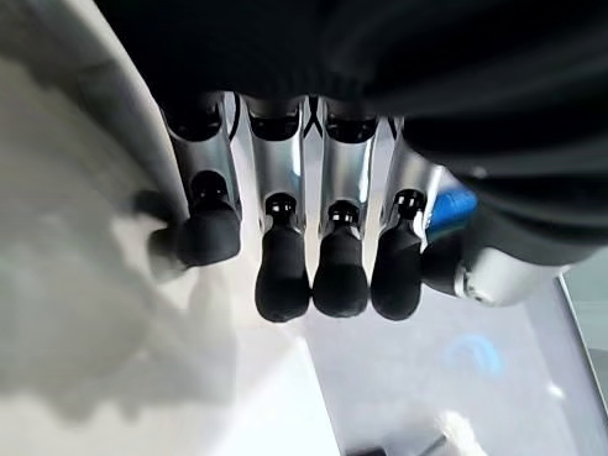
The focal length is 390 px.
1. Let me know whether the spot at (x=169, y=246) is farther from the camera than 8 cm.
Yes
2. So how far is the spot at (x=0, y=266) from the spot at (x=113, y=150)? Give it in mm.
45 mm
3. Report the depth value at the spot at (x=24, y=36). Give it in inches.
3.1 in
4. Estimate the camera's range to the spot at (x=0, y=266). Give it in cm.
5.7 cm
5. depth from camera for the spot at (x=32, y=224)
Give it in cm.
6.6 cm
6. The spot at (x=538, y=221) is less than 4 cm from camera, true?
No
